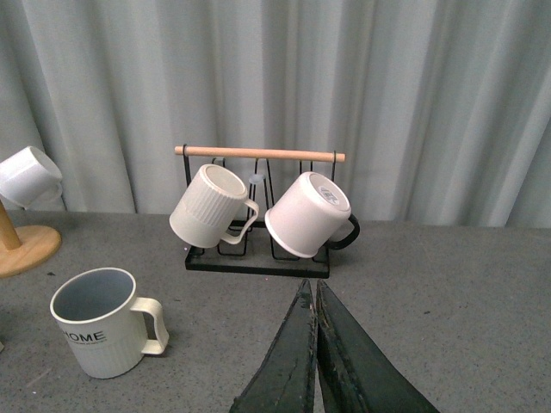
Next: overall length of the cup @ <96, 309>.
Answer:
11.9 cm
